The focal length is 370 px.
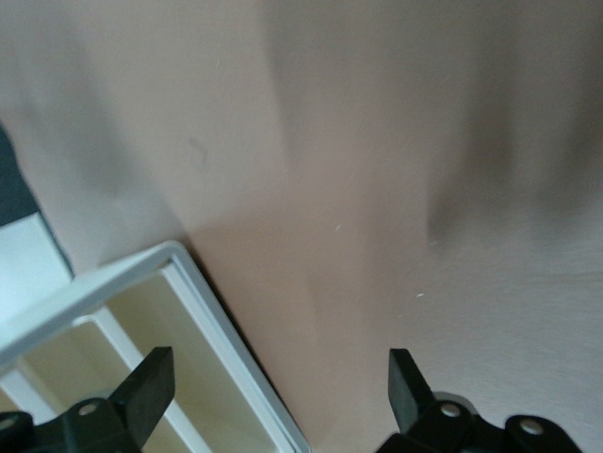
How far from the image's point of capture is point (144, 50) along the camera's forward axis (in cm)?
25.3

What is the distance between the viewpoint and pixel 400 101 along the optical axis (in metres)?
0.158

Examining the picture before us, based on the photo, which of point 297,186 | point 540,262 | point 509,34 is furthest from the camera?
point 297,186

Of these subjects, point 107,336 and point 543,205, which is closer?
point 543,205

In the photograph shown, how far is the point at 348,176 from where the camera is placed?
19.5cm

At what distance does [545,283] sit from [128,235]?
425 mm

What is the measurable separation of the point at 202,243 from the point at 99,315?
10.0cm

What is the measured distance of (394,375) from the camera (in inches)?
5.48

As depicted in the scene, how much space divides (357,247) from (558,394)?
0.399 ft

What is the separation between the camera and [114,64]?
0.937ft

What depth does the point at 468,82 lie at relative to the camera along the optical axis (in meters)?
0.138

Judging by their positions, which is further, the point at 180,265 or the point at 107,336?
the point at 180,265

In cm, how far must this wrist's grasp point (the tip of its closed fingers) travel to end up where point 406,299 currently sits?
8.5

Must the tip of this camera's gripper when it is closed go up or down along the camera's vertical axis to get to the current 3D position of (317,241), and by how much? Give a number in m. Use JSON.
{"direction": "up", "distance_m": 0.056}

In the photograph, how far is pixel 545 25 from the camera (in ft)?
0.383

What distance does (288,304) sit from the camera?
290 millimetres

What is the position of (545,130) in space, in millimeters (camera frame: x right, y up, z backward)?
(87, 36, -130)

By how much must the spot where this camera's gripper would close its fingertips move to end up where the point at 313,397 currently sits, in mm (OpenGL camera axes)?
(19, -93, -175)

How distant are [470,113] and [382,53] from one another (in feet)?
0.147

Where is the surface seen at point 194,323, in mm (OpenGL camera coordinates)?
(-108, -91, -357)

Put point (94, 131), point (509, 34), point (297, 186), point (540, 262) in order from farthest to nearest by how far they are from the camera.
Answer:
1. point (94, 131)
2. point (297, 186)
3. point (540, 262)
4. point (509, 34)

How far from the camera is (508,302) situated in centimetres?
17.0

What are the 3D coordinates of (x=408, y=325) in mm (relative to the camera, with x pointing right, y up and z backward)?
(62, -56, -217)

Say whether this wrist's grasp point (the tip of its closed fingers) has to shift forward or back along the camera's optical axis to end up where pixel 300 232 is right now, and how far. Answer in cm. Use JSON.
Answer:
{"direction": "forward", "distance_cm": 7.6}

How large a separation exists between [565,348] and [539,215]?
6.6 centimetres

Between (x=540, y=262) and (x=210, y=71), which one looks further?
(x=210, y=71)

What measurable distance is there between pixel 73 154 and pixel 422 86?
1.411 ft
